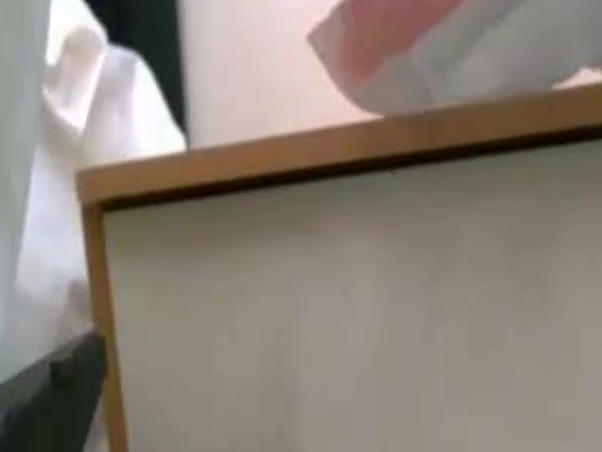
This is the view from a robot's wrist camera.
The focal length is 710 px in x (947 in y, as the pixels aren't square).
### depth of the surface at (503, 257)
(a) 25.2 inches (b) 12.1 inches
(b)

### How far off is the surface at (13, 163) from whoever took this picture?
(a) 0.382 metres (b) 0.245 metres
(b)

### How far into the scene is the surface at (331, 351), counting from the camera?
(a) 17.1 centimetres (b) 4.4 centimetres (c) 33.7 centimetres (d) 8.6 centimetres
(c)

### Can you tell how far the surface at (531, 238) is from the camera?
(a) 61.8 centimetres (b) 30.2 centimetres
(b)

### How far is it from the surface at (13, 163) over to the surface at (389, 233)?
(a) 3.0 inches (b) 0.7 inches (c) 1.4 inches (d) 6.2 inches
(d)

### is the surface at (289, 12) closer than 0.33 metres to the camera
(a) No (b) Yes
(a)

